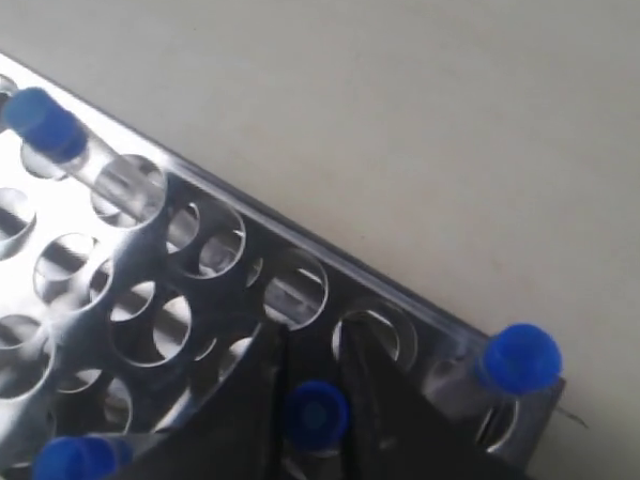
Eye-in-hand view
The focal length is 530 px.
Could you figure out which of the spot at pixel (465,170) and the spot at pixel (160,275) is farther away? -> Of the spot at pixel (465,170) and the spot at pixel (160,275), the camera is farther from the spot at pixel (465,170).
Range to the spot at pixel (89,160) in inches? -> In camera coordinates, the spot at pixel (89,160) has a depth of 5.3 inches.
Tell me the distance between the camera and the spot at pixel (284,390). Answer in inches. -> The z-distance from the camera to the spot at pixel (284,390) is 3.9 inches.
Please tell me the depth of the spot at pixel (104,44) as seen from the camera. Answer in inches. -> From the lens, the spot at pixel (104,44) is about 10.1 inches away.
